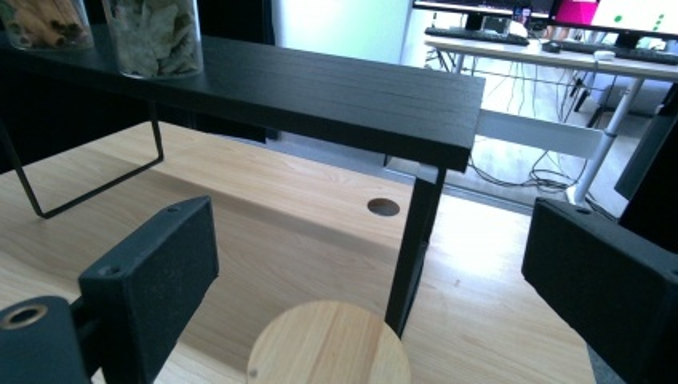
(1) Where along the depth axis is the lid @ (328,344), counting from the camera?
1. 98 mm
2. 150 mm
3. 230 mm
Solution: 2
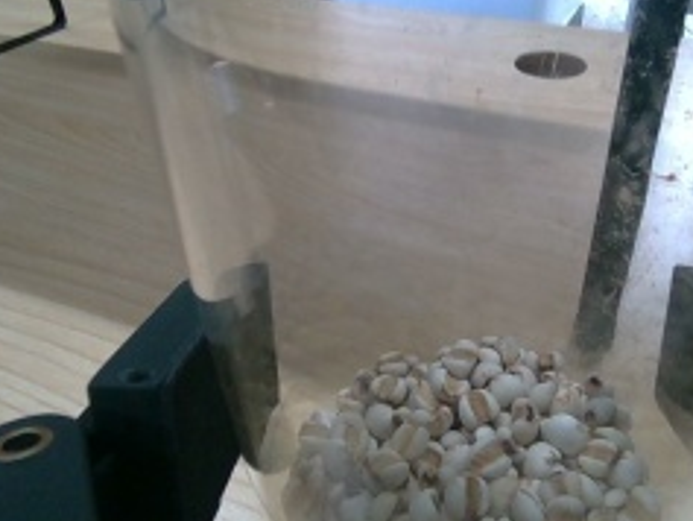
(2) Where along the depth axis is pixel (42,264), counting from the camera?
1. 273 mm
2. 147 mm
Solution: 1
